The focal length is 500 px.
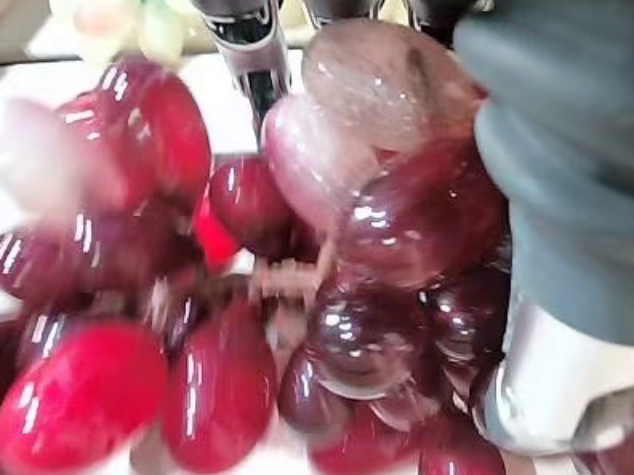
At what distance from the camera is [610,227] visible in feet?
0.15

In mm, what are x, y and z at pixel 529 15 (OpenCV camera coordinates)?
(19, -20, 44)

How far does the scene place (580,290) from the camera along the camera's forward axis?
0.05 metres

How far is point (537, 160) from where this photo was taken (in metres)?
0.05

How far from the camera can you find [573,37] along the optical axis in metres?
0.04

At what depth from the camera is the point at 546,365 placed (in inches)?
2.51

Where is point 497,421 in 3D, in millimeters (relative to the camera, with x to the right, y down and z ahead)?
(29, 30, 78)

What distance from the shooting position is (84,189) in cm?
12.4

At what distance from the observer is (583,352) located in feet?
0.20

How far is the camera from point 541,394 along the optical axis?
0.07 meters

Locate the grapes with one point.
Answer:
(353, 243)
